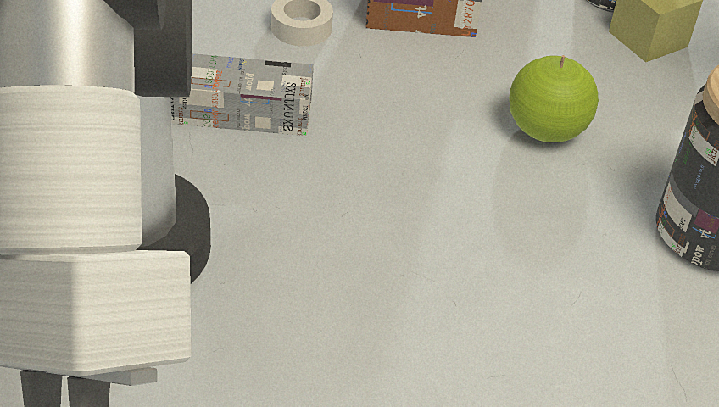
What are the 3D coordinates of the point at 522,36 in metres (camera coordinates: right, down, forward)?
(0.144, -0.147, 1.047)

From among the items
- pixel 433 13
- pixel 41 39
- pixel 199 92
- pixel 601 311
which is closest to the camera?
pixel 41 39

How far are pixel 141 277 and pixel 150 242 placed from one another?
30.2cm

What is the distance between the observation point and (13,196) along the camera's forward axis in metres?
0.49

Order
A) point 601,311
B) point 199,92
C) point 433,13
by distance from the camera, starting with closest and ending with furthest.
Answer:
point 601,311 → point 199,92 → point 433,13

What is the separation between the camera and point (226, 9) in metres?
1.04

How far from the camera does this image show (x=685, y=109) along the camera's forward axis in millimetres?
988

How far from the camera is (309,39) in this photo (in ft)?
3.32

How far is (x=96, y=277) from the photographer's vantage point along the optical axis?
473mm

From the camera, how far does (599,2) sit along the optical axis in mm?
1078

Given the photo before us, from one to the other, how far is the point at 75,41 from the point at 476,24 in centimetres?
58.4

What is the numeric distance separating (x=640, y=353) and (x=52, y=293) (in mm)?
450

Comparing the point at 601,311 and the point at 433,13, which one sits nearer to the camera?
the point at 601,311

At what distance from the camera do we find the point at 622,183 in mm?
917

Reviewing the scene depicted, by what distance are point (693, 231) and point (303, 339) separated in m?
0.28

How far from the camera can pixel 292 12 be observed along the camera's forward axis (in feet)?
3.41

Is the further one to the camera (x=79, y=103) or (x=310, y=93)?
(x=310, y=93)

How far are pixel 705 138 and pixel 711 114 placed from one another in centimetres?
1.7

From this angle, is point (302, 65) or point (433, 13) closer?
point (302, 65)

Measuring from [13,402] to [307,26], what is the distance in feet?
1.37

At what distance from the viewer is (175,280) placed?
503mm

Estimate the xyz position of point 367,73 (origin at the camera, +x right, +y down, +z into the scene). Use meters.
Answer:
(0.007, -0.109, 0.994)

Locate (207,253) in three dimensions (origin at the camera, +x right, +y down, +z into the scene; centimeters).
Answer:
(-10.5, 3.5, 81.8)
